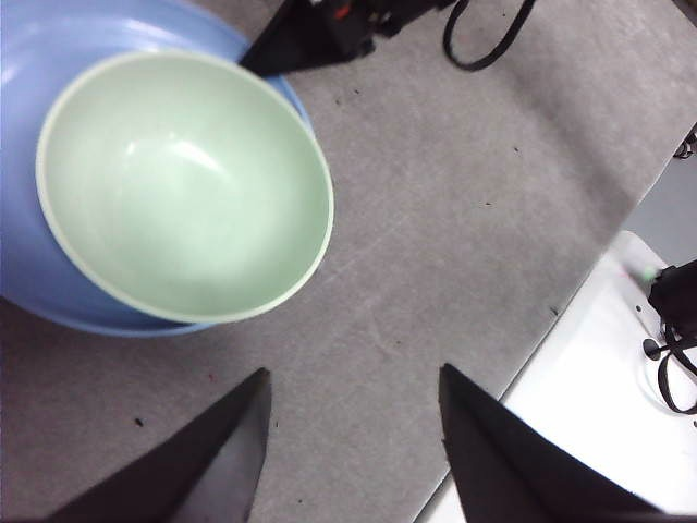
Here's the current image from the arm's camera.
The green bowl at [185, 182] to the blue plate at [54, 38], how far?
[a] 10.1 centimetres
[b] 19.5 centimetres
a
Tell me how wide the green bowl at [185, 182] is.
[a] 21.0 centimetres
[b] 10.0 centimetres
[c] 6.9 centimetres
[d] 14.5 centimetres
d
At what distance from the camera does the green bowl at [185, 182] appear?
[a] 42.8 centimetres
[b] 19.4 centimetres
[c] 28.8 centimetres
c
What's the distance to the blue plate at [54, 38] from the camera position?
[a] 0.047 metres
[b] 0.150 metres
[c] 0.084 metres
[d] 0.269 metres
d
